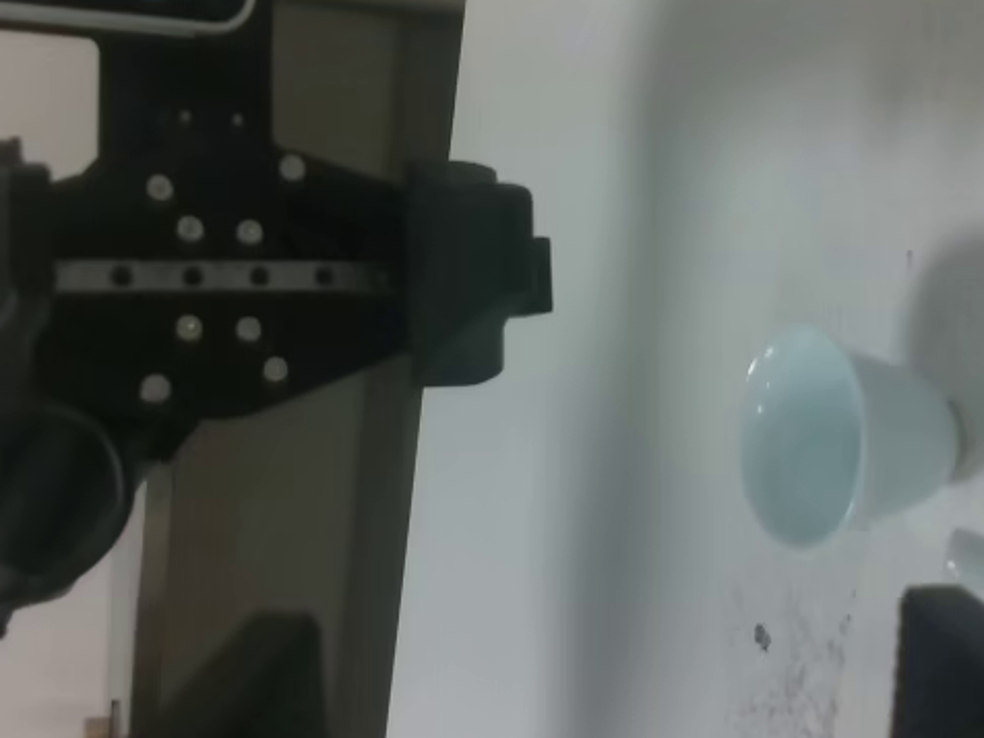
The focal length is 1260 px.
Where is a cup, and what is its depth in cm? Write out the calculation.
Location: (836, 466)
Endpoints: (800, 327), (874, 517)
Span in the image = sqrt((874 - 800)**2 + (517 - 327)**2) = 204 px
Real span ~ 5.0 cm
Depth = focal length * real span / span in the image = 1260 * 5.0 / 204 = 30.9 cm
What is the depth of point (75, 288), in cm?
25.6
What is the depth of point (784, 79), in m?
0.41
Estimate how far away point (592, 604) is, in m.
0.52
